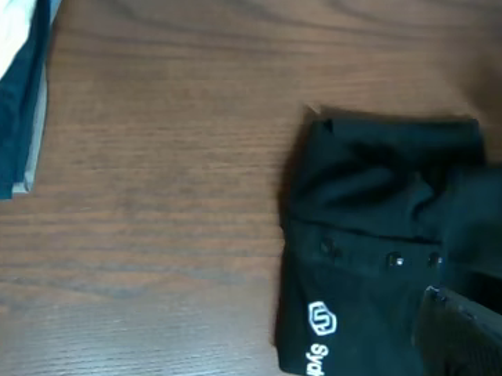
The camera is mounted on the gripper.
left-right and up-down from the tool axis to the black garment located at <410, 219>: 16.3 cm right, 13.2 cm down
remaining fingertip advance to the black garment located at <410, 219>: 22.7 cm
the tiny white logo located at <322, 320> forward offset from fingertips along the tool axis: 18.8 cm
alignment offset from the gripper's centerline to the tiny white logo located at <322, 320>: 9.3 cm right, 20.1 cm down
